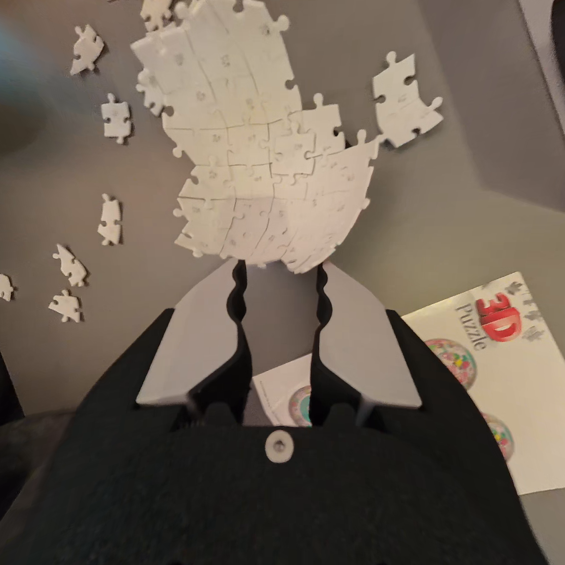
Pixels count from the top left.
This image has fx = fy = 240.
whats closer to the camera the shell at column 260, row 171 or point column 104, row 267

shell at column 260, row 171

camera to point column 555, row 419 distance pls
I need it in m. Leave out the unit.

0.160

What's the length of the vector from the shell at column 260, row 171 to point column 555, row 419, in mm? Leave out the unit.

256

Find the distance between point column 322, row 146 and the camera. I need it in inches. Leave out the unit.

5.5

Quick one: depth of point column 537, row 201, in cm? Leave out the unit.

15.0

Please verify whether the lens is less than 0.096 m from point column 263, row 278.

no

